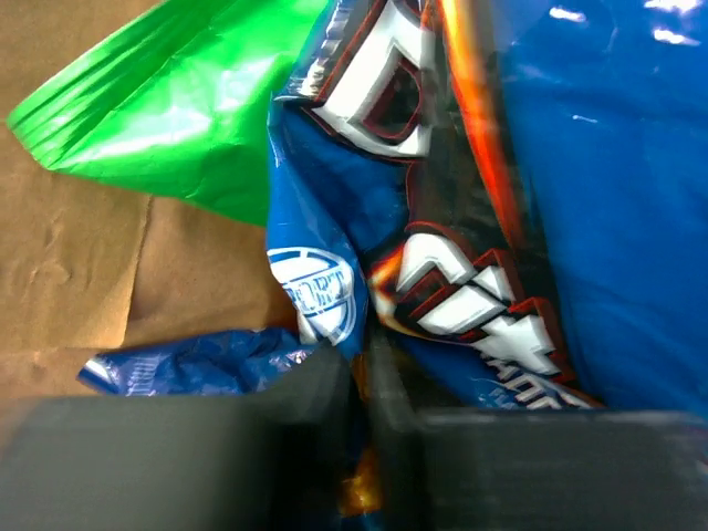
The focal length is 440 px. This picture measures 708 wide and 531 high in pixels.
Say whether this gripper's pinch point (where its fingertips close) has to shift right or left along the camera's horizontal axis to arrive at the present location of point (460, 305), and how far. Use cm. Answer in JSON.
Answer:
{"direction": "right", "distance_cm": 2.2}

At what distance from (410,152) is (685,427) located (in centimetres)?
6.8

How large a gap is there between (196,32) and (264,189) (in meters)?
0.037

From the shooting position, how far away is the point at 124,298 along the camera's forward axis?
0.413 ft

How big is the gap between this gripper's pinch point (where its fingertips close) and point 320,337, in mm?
40

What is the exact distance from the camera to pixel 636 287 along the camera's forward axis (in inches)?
2.86

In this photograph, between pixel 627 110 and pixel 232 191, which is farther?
pixel 232 191

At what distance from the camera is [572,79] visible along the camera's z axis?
0.061 meters

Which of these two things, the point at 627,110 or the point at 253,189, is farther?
the point at 253,189

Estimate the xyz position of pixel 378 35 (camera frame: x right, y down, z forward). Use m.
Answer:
(0.003, -0.043, 0.078)

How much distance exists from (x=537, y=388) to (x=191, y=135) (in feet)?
0.311

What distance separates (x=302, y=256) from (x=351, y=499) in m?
0.064

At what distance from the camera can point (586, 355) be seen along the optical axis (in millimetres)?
86

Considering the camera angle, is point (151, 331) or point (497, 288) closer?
point (497, 288)

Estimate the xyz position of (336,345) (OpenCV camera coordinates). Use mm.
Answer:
(-6, 18, 105)

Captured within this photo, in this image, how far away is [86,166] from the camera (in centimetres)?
9.3

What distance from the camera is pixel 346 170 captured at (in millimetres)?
97

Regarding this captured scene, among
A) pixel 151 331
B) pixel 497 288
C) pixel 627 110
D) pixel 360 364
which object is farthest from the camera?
pixel 151 331

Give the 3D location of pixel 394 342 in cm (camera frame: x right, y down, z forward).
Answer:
(0.8, 1.7, 10.8)

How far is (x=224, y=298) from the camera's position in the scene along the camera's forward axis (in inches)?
5.41

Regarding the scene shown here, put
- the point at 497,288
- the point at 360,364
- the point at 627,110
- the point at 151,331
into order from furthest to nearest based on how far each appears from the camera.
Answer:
the point at 151,331
the point at 360,364
the point at 497,288
the point at 627,110

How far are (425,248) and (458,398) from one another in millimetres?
31

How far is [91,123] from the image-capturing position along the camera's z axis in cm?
9.3

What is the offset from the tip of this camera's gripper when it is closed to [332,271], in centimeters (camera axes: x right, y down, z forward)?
(-0.6, -1.8, -4.8)

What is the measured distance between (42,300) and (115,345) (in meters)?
0.023

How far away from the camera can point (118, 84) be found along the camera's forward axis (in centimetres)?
9.3
